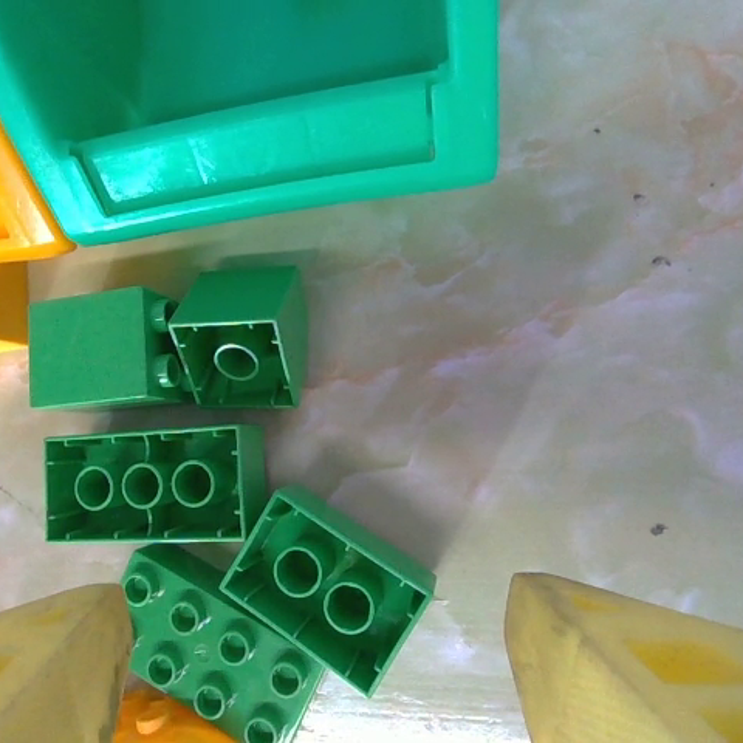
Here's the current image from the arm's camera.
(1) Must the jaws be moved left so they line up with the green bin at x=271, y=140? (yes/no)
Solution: yes
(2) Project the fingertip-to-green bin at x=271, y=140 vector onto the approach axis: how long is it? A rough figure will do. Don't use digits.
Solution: ninety-three millimetres
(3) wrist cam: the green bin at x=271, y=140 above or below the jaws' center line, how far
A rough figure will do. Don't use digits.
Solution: up: sixty-two millimetres
